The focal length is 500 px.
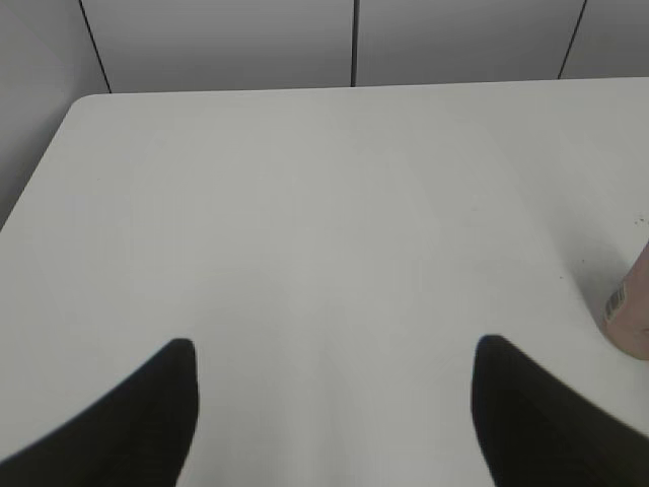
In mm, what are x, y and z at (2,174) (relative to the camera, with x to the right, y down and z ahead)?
(-366, -60, 572)

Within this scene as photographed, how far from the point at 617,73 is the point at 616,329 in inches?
22.98

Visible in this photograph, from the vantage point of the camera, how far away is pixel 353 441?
14.42 inches

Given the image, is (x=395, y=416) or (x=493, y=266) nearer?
(x=395, y=416)

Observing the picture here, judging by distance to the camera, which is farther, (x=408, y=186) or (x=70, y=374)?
(x=408, y=186)

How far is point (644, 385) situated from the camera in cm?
39.9

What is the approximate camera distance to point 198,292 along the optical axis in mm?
461

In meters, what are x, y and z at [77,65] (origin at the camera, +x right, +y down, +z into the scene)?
(-0.345, -0.226, 0.703)

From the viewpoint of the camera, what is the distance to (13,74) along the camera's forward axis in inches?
22.90

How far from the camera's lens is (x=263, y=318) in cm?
44.3

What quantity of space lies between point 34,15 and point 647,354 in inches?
29.08

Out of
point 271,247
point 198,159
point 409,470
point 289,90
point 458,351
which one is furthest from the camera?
point 289,90

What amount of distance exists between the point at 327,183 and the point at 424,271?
164mm

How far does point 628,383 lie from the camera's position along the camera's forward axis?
0.40 metres

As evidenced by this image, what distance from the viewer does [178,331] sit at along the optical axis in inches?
16.99

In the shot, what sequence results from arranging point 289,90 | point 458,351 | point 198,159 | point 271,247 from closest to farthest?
point 458,351, point 271,247, point 198,159, point 289,90

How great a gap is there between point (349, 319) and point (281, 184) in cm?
20.1

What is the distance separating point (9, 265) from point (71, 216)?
7.6 cm

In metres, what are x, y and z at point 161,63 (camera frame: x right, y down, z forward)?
(-0.247, -0.249, 0.764)

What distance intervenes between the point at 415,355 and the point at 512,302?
0.11m

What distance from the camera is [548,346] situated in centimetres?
42.4

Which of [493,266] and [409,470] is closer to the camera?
[409,470]

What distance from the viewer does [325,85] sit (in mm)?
809
